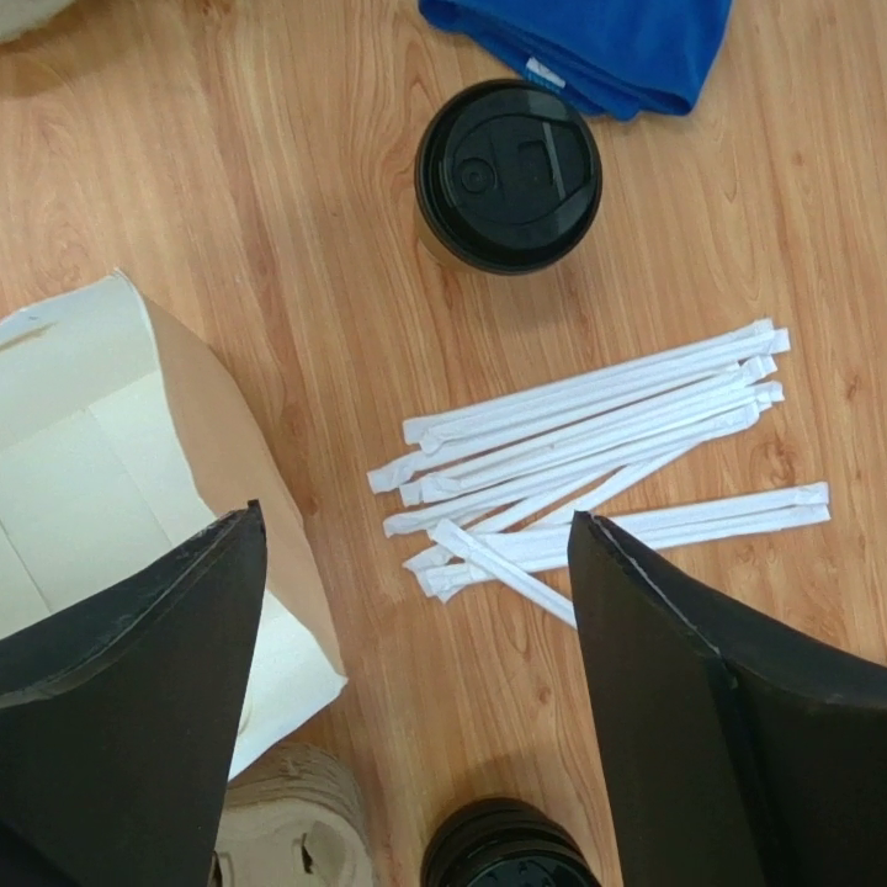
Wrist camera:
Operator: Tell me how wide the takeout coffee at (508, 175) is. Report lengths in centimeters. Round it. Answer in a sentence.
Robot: The breadth of the takeout coffee at (508, 175) is about 8 cm.
